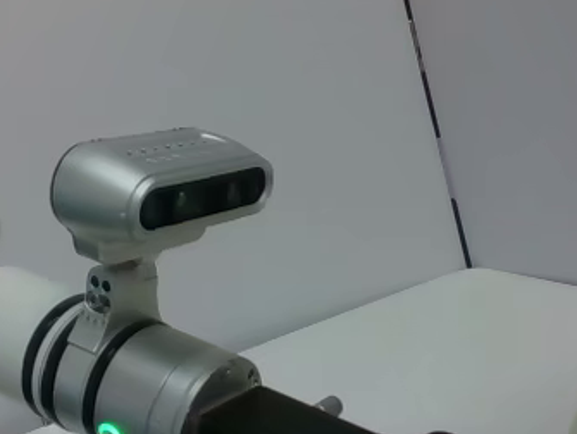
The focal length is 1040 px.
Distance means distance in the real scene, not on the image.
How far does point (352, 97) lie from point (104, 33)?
22.1 centimetres

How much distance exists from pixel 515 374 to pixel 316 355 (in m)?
0.20

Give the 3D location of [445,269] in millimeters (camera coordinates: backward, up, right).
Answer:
(-971, -49, 146)

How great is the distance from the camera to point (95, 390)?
40.7 centimetres

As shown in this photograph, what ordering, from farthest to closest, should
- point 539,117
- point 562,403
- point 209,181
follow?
point 539,117, point 562,403, point 209,181

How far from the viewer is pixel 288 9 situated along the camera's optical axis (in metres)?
0.90

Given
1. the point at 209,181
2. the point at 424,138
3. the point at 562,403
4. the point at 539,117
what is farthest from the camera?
the point at 424,138

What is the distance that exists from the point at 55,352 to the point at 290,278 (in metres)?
0.51

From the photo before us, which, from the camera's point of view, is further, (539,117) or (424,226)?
(424,226)

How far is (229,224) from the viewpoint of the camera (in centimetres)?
89.5

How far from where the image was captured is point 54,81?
0.84 metres

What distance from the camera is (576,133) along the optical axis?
0.77 meters

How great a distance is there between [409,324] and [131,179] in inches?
19.94

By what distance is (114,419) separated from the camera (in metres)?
0.40

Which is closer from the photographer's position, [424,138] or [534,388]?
[534,388]

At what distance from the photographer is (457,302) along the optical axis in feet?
2.88

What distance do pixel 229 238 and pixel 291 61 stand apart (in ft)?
0.53

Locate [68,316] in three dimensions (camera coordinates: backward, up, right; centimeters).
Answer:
(-43.7, -4.2, -9.3)

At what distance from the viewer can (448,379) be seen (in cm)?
70.6

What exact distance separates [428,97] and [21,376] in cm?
59.3

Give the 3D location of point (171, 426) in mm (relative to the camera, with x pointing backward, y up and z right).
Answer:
(-385, -78, -44)

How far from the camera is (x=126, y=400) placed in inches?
15.65

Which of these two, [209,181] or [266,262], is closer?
[209,181]
